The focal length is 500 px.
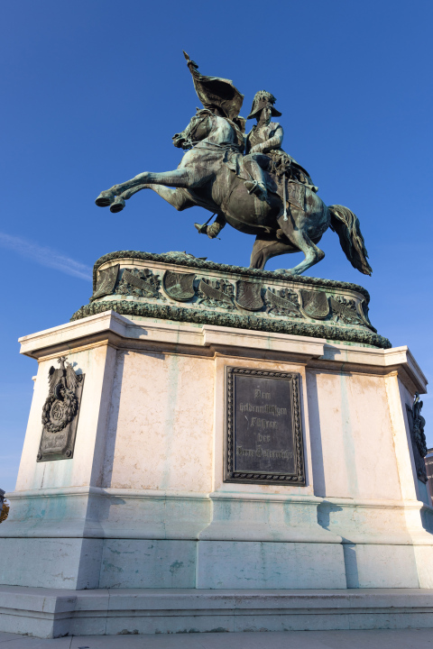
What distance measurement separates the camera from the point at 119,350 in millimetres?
7730

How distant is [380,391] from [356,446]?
1152 millimetres

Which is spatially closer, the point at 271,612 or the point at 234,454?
the point at 271,612

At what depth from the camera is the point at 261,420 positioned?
7582 mm

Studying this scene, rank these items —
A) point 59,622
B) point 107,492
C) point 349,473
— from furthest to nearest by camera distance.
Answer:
point 349,473 > point 107,492 > point 59,622

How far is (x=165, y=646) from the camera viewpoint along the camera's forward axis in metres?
4.79

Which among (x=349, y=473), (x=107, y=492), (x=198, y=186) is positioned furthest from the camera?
(x=198, y=186)

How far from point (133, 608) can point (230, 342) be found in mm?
3882

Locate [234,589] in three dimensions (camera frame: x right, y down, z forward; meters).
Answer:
(0.24, 3.39, 6.34)

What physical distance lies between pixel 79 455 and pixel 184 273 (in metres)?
3.58

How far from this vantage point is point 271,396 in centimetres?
778

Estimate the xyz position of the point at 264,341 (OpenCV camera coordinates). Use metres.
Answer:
(0.78, 0.27, 8.03)

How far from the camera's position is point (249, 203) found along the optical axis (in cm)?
1026

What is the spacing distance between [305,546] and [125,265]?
5316mm

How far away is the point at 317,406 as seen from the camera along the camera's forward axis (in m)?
8.20

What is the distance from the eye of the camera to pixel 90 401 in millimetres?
7289

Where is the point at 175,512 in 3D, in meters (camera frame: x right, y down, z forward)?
(-0.56, 2.58, 6.83)

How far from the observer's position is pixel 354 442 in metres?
8.13

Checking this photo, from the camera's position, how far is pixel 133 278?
8547 mm

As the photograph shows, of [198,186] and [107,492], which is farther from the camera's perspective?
[198,186]

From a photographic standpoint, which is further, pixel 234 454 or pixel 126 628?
pixel 234 454

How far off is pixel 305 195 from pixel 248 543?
7.11 meters

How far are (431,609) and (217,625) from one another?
281 cm
